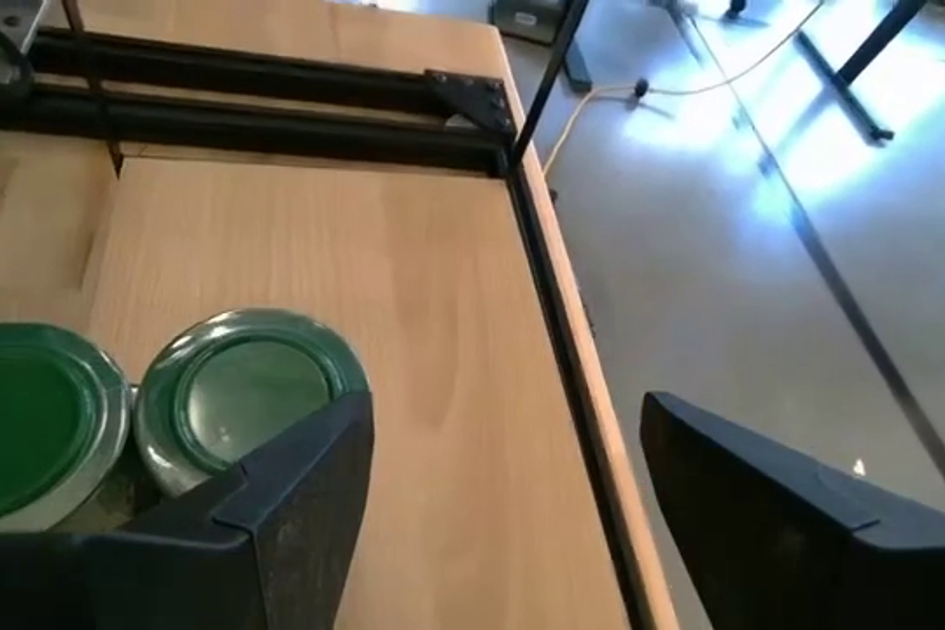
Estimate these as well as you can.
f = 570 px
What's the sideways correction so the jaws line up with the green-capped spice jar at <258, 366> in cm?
left by 5.1 cm
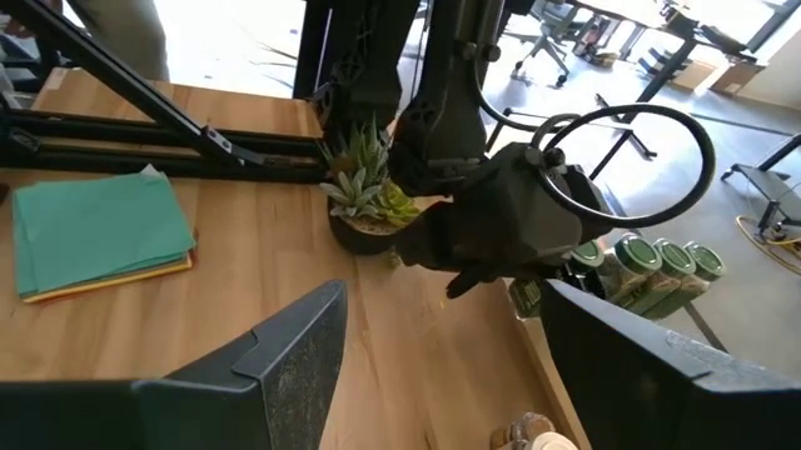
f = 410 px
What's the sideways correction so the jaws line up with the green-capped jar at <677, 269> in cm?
right by 25.8 cm
